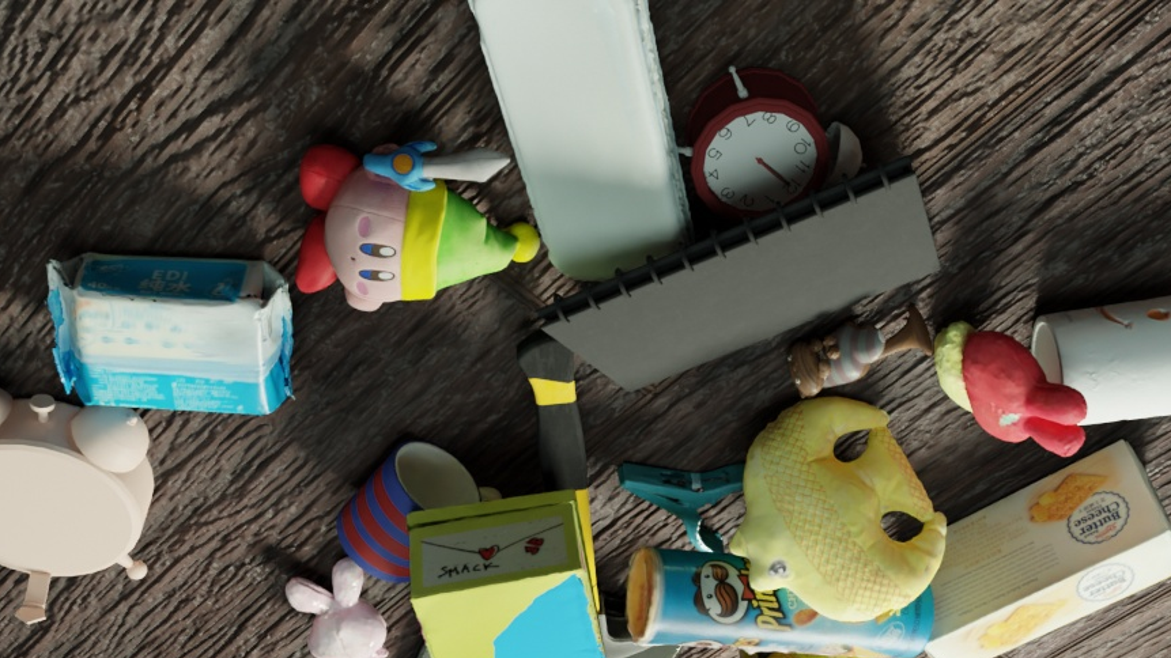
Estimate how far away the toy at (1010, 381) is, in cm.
85.0
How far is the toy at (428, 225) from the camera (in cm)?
75.0
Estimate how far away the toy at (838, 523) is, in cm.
90.4
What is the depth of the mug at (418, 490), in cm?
91.8
